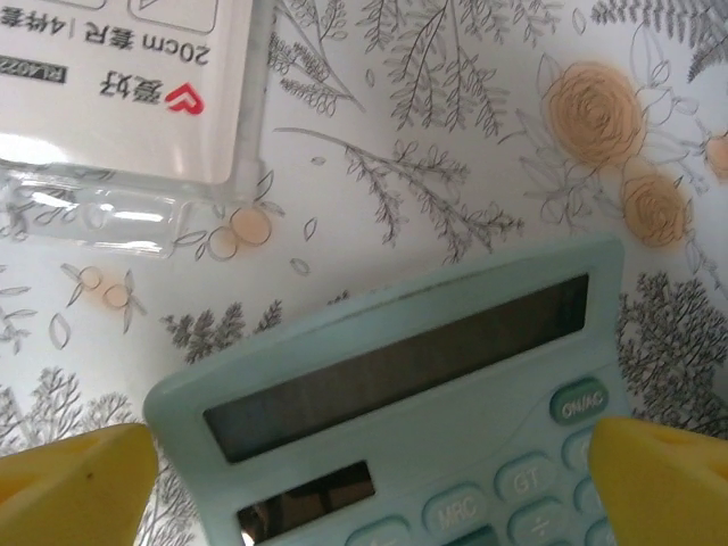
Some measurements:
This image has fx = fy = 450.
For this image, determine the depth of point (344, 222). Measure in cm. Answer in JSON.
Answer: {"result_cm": 14.1}
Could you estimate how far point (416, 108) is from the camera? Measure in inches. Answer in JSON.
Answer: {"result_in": 5.9}
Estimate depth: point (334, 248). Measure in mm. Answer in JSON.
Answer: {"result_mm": 140}
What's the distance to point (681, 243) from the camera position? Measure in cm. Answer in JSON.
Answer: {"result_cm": 16.3}
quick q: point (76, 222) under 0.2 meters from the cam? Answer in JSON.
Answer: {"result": true}
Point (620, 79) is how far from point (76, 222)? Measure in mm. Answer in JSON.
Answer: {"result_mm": 192}
